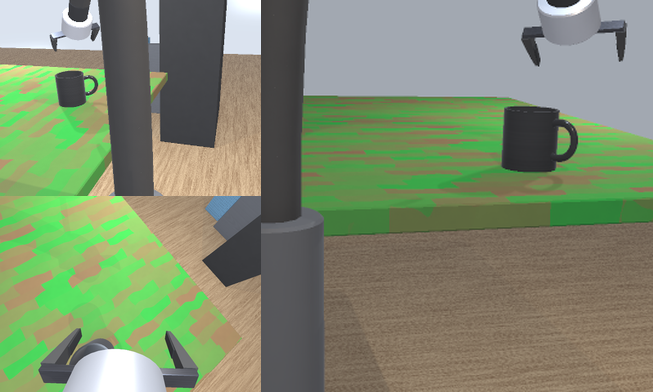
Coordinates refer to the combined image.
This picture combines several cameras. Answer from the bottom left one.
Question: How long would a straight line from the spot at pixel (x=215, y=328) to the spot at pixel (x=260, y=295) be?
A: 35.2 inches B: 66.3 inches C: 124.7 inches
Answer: B

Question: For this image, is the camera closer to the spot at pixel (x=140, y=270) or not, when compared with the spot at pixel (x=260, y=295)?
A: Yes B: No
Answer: A

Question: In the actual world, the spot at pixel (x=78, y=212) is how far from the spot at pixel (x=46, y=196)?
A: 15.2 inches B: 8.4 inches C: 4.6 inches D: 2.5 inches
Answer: C

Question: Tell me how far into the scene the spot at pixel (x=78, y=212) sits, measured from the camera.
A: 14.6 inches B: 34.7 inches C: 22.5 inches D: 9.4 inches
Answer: A

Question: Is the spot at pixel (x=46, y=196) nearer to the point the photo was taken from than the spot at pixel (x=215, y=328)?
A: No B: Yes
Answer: A

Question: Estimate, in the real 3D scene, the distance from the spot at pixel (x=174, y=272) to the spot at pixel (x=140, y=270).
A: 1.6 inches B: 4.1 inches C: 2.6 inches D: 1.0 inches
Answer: B

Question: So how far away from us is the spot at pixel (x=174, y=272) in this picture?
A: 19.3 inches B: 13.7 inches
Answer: B

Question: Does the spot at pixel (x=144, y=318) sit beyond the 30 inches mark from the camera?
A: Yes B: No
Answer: B

